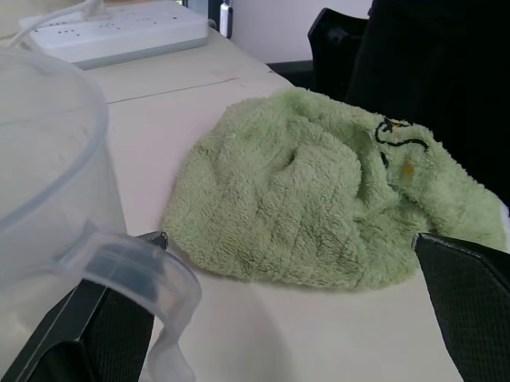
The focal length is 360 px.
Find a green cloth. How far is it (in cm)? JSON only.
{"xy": [311, 190], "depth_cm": 17.6}
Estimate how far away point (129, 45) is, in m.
0.37
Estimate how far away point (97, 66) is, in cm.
35.9
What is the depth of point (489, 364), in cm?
6.7
